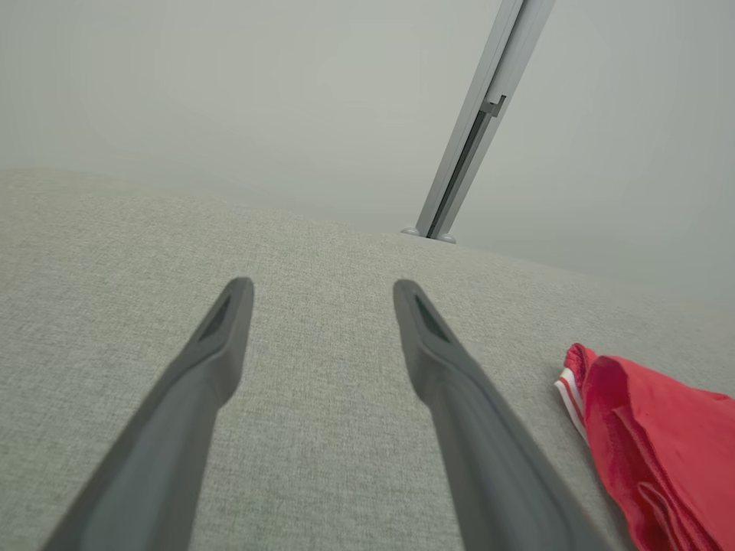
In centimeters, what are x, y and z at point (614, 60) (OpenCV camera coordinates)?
(39.1, -34.2, 60.0)

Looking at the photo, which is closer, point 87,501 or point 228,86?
point 87,501

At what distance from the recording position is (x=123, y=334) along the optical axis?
206mm

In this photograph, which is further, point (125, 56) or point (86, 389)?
point (125, 56)

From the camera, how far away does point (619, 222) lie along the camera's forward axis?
0.768m

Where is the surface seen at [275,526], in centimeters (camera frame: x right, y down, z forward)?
(-3.8, 10.3, 15.3)

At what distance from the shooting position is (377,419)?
0.675 feet

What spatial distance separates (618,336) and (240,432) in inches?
12.73

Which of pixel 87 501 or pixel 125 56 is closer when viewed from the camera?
pixel 87 501

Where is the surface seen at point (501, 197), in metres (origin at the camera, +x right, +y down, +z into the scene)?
(0.253, -0.150, 0.729)

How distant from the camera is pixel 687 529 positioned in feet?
0.550

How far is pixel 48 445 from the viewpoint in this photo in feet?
0.492

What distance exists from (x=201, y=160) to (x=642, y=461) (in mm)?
691

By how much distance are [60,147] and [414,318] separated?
2.634 ft

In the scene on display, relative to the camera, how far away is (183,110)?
1.950 feet

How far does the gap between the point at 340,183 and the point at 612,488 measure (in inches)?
23.14

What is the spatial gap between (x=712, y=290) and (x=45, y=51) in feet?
4.532

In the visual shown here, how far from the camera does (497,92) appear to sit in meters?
0.624

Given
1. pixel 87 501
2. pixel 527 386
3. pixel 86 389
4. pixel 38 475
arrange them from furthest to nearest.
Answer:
pixel 527 386
pixel 86 389
pixel 38 475
pixel 87 501

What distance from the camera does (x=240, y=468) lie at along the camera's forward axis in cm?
16.6

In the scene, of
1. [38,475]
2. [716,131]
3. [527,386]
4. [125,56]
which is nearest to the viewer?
[38,475]

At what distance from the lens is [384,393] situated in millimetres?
220
